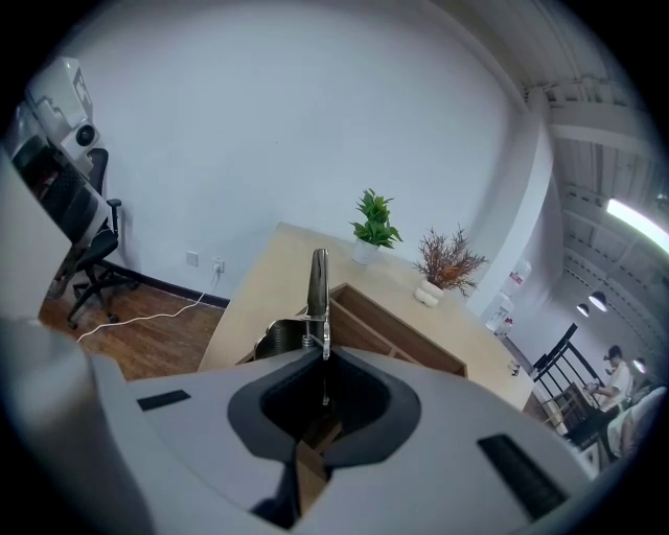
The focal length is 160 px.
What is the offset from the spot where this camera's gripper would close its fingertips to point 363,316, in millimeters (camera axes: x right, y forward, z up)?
(51, 104, -11)

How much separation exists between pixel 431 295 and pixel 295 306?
462 millimetres

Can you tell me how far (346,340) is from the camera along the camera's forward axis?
0.165 metres

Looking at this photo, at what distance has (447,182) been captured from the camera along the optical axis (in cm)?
83.0

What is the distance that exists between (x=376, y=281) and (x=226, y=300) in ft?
3.428

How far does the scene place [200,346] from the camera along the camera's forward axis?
0.728 m

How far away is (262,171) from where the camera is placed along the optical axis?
70.0 cm

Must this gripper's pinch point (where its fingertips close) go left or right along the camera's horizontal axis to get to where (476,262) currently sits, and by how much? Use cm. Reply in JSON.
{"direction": "right", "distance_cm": 47.0}

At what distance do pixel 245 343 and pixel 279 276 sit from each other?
207 millimetres

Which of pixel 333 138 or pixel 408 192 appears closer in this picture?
pixel 333 138

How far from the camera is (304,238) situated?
2.348ft

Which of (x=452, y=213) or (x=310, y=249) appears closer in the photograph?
(x=310, y=249)

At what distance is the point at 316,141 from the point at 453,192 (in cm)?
94.6

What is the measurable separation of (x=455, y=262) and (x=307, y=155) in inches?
31.50

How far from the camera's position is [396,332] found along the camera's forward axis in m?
0.186

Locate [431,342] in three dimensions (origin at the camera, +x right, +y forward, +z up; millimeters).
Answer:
(120, 163, -87)

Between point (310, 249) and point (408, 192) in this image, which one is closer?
point (310, 249)

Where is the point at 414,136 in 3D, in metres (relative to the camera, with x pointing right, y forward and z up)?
(0.473, 0.679, 0.760)

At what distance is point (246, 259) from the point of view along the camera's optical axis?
0.912 metres

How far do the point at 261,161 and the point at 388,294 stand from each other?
0.848 metres

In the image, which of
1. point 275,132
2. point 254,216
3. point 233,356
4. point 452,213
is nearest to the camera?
point 233,356

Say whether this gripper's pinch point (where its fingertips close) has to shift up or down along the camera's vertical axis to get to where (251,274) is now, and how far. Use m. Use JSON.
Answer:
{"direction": "up", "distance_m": 0.042}

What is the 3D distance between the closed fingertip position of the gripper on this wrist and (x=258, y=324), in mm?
184

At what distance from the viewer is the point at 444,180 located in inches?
32.37

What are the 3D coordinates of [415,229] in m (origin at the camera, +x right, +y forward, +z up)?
(0.562, 0.967, 0.271)

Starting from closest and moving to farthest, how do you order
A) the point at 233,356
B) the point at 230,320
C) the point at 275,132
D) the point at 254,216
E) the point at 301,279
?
the point at 233,356, the point at 230,320, the point at 301,279, the point at 275,132, the point at 254,216

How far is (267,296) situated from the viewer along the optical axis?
312 mm
